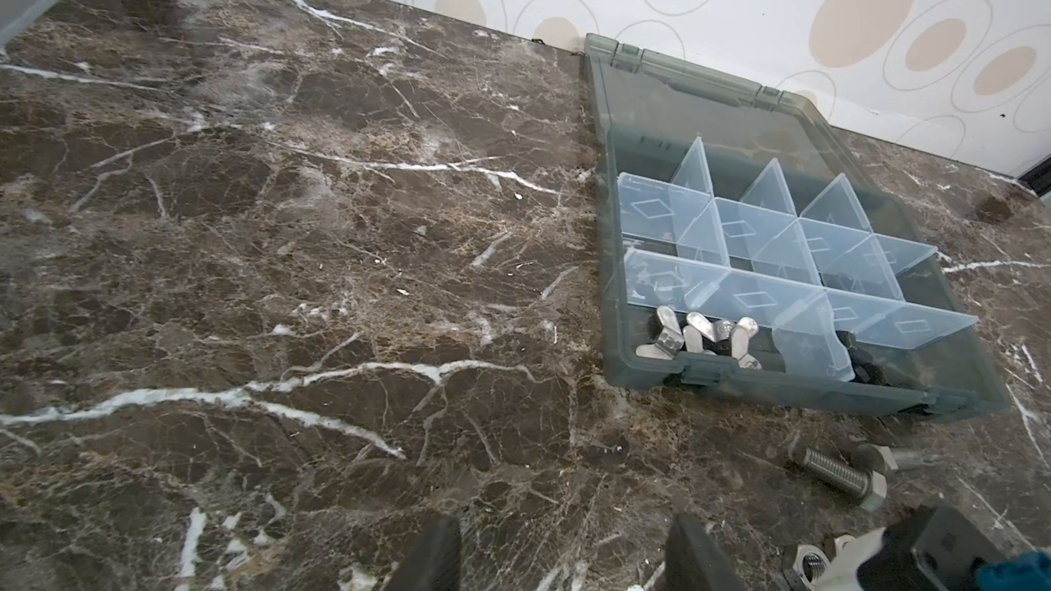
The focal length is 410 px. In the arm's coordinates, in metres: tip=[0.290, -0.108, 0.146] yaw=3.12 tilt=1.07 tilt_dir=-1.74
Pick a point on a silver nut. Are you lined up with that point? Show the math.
Silver nut: pixel (805, 563)
Where the gripper would land, going straight down: (488, 570)
Error right in the picture ≈ 0.188 m
Error up in the picture ≈ 0.005 m
Picture right, in the arm's axes = (cos(yaw), sin(yaw)) = (cos(3.12), sin(3.12)) = (-1.000, 0.022)
Picture up, in the arm's axes = (-sin(yaw), cos(yaw)) = (-0.022, -1.000)
Move = error right × picture right + error up × picture up = 0.188 × (-1.000, 0.022) + 0.005 × (-0.022, -1.000) = (-0.188, -0.001) m
Goal = tip + move = (0.290, -0.108) + (-0.188, -0.001) = (0.102, -0.109) m
Length of the move = √((-0.188)² + (-0.001)²) = 0.188 m
Lined up (within 0.02 m)? 0.188 ≥ 0.02, so no
